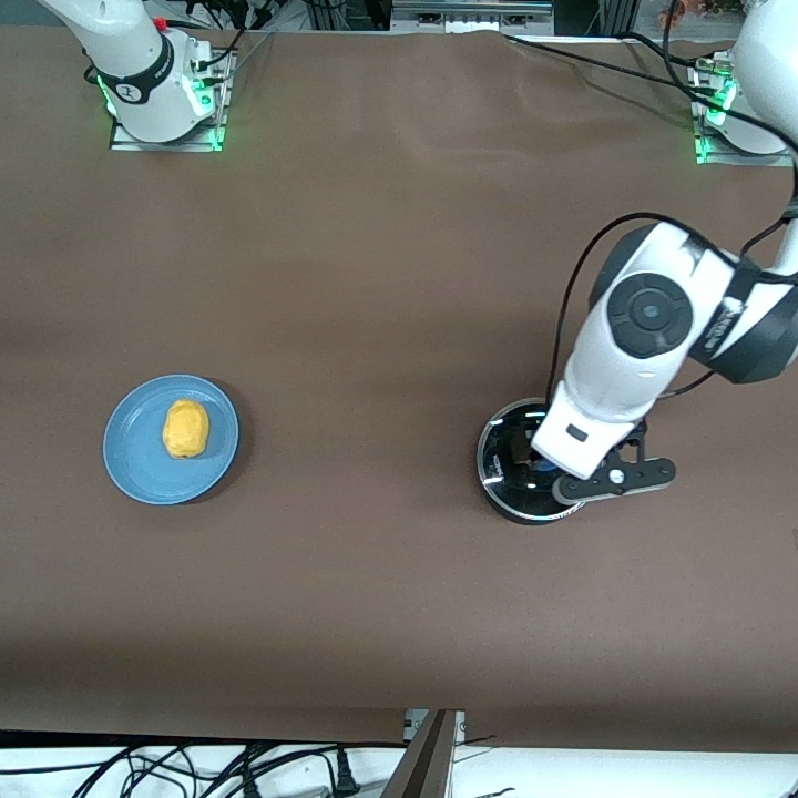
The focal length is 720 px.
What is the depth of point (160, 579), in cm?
102.1
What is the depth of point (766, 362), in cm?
61.1
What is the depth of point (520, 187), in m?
1.221
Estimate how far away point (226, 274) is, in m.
1.179
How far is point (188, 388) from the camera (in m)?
1.105
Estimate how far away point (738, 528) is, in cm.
104.4
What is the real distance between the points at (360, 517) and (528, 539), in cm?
24.4
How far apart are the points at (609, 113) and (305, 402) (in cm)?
73.3
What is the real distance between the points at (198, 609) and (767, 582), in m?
0.801
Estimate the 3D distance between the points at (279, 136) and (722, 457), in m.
0.912
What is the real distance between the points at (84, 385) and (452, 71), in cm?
82.3
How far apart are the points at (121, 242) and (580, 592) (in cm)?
91.9
